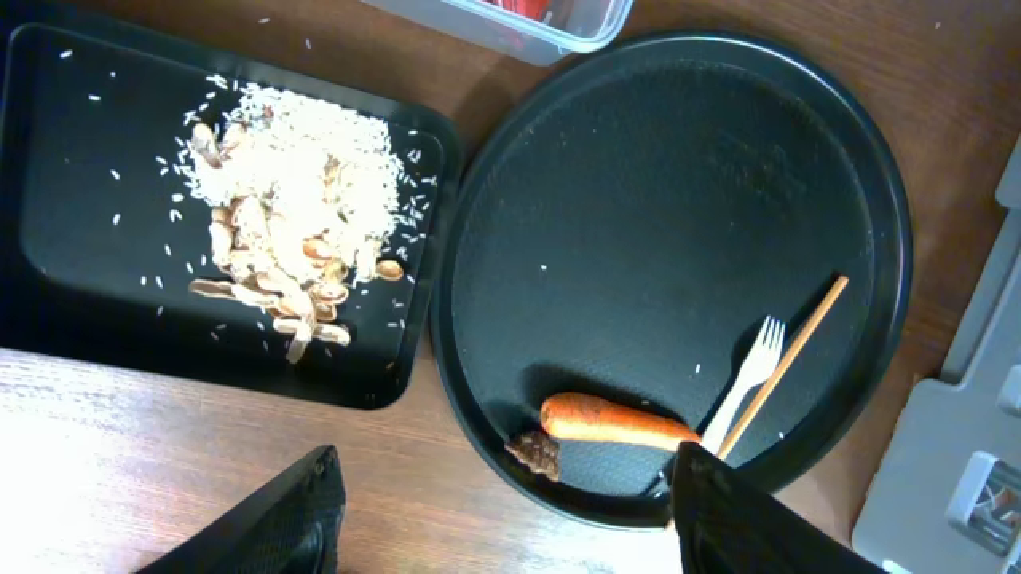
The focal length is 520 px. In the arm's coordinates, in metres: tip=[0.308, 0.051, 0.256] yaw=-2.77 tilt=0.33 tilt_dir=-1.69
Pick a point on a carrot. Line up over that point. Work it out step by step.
Carrot: pixel (614, 423)
Going straight down, the gripper lands at: (449, 273)
Error right in the image: about 0.116 m
Error up in the image: about -0.108 m
Image right, in the arm's axes = (cos(yaw), sin(yaw)) = (cos(-2.77), sin(-2.77)) = (-0.932, -0.363)
Image up, in the arm's axes = (-sin(yaw), cos(yaw)) = (0.363, -0.932)
Move = error right * image right + error up * image up = 0.116 * (-0.932, -0.363) + (-0.108) * (0.363, -0.932) = (-0.147, 0.059) m
Target = tip + move = (0.308, 0.051) + (-0.147, 0.059) = (0.161, 0.110) m
Distance to move = sqrt((-0.147)^2 + 0.059^2) = 0.158 m
Lined up before moving (within 0.02 m)? 0.158 >= 0.02, so no
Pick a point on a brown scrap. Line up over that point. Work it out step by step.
Brown scrap: pixel (535, 455)
Going straight down, the gripper lands at: (449, 273)
Error right in the image: about 0.058 m
Error up in the image: about -0.130 m
Image right, in the arm's axes = (cos(yaw), sin(yaw)) = (cos(-2.77), sin(-2.77)) = (-0.932, -0.363)
Image up, in the arm's axes = (-sin(yaw), cos(yaw)) = (0.363, -0.932)
Move = error right * image right + error up * image up = 0.058 * (-0.932, -0.363) + (-0.130) * (0.363, -0.932) = (-0.101, 0.100) m
Target = tip + move = (0.308, 0.051) + (-0.101, 0.100) = (0.207, 0.151) m
Distance to move = sqrt((-0.101)^2 + 0.100^2) = 0.142 m
Lined up before moving (within 0.02 m)? 0.142 >= 0.02, so no
